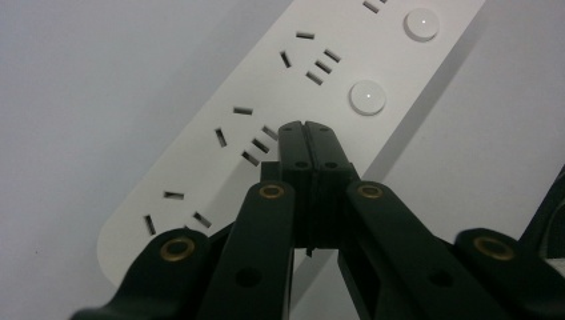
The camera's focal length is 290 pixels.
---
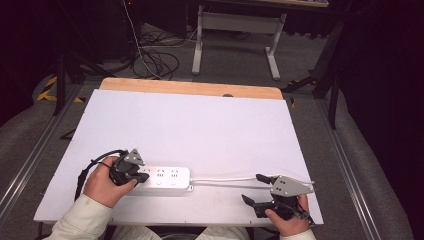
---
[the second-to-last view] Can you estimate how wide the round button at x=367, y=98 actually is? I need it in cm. 1.5
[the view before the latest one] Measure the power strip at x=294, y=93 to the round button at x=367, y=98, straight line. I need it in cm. 3.0
